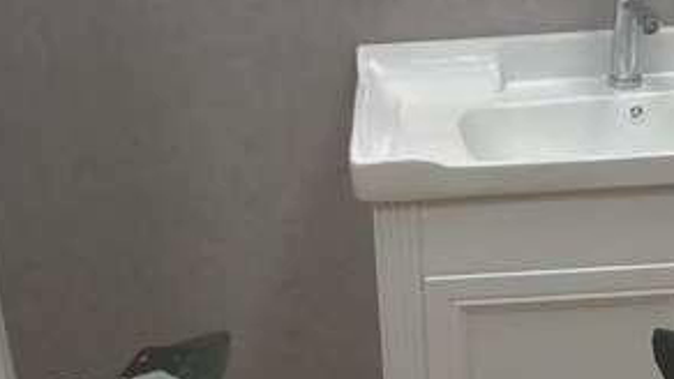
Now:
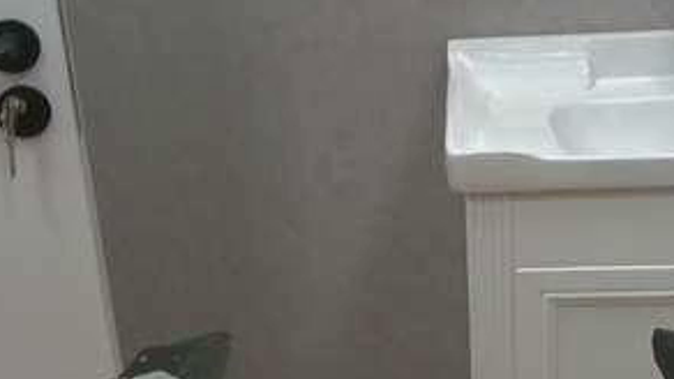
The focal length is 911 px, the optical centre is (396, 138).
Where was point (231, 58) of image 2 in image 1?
[134, 69]
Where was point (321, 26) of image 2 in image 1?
[227, 34]
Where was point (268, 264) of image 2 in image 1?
[179, 279]
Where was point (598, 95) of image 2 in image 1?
[509, 99]
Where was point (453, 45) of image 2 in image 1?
[362, 50]
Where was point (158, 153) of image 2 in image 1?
[59, 168]
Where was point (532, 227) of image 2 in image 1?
[439, 235]
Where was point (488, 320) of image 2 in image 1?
[398, 330]
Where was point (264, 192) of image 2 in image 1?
[172, 206]
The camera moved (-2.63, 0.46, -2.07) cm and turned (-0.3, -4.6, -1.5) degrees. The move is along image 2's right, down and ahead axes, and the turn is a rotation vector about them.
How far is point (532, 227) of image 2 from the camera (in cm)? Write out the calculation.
Match in image 1: (439, 235)
Lens distortion: small
With the camera's turn undone = (439, 235) rotated by (0.3, 4.6, 1.5) degrees = (510, 233)
Disparity in x = 510 - 532 = -22 px
Pixels from centre = 510 - 396 = 114 px
Depth = (focal length · move right - pixels from centre · move ahead) / disparity = (911 · (-2.63) - 114 · (-2.07)) / (-22) = (-2395.93 - (-235.98)) / (-22) = -2159.95 / (-22) = 98.2 cm
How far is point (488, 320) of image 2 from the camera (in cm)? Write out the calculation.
Match in image 1: (398, 330)
Lens distortion: small
With the camera's turn undone = (398, 330) rotated by (0.3, 4.6, 1.5) degrees = (466, 327)
Disparity in x = 466 - 488 = -22 px
Pixels from centre = 466 - 396 = 70 px
Depth = (focal length · move right - pixels from centre · move ahead) / disparity = (911 · (-2.63) - 70 · (-2.07)) / (-22) = (-2395.93 - (-144.9)) / (-22) = -2251.03 / (-22) = 102.3 cm
